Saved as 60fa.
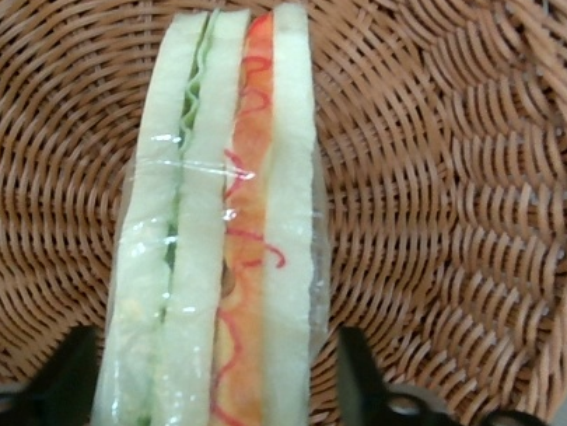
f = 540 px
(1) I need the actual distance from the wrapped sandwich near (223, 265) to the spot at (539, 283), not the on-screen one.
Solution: Approx. 11.6 centimeters.
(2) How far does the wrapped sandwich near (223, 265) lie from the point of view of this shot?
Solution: Approx. 13.3 centimeters.
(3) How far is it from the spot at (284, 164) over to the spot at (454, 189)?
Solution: Approx. 9.7 centimeters.
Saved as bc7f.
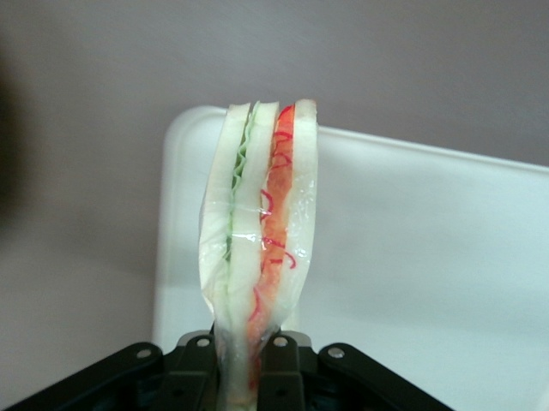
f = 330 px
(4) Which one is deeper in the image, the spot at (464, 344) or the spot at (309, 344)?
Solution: The spot at (464, 344).
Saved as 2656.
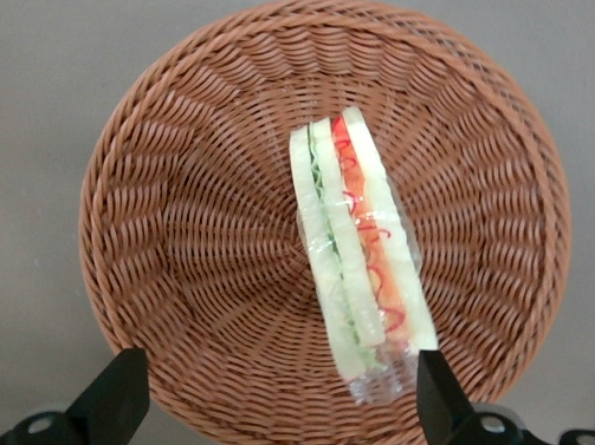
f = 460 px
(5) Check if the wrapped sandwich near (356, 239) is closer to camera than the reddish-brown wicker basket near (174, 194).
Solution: Yes.
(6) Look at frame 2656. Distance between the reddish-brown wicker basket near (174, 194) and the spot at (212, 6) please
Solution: Approx. 12.5 centimeters.
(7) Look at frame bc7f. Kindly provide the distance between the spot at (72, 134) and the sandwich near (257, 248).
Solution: Approx. 20.4 centimeters.
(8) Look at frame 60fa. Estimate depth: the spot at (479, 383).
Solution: Approx. 20.7 centimeters.
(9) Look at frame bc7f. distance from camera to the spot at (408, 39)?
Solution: Approx. 22.7 centimeters.
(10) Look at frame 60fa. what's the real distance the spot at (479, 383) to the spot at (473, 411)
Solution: Approx. 1.0 centimeters.
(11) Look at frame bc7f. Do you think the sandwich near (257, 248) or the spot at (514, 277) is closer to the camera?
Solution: The sandwich near (257, 248).
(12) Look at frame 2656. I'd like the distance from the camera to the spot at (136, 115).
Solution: Approx. 25.8 centimeters.
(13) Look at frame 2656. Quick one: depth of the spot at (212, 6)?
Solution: Approx. 29.3 centimeters.
